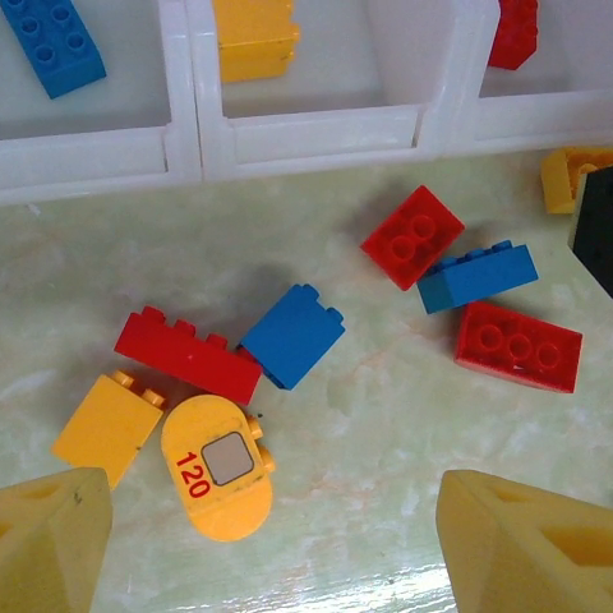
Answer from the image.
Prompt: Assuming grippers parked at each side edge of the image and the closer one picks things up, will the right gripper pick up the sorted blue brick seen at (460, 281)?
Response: Yes

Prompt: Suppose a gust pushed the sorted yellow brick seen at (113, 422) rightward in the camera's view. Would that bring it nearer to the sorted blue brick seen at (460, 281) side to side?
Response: Yes

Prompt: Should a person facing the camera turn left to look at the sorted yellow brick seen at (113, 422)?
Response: No

